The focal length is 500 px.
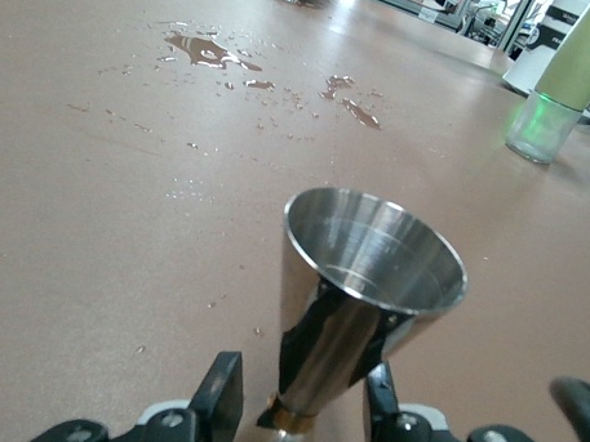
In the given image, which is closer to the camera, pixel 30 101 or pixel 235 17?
pixel 30 101

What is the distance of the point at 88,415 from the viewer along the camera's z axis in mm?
189

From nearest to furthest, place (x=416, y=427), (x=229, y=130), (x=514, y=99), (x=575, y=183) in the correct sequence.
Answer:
(x=416, y=427)
(x=229, y=130)
(x=575, y=183)
(x=514, y=99)

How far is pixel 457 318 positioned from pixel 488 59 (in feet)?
4.202

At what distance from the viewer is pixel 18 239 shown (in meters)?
0.251

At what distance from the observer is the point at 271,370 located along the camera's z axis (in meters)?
0.231

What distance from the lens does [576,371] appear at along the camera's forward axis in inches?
11.75

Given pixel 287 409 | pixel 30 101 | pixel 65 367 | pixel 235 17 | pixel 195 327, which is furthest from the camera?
pixel 235 17

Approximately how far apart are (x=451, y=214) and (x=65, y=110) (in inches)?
12.51

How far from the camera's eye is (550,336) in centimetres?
32.2

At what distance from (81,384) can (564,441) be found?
23.1 cm

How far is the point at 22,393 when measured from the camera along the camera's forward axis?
0.619 feet

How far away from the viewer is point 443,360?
0.272m

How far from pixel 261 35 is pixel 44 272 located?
593 millimetres

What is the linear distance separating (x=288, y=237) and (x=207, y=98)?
39.0 centimetres

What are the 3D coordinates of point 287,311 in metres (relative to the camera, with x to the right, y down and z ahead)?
(-0.002, 0.022, 0.124)

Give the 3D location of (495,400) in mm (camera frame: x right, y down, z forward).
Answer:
(105, 94, 257)

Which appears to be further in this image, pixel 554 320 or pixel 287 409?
pixel 554 320

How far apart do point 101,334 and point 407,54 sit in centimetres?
94.3

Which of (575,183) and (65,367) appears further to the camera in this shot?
(575,183)

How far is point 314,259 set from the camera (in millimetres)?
140

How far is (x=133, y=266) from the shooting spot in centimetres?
25.9

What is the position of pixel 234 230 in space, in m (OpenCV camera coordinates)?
(-0.037, 0.005, 0.313)
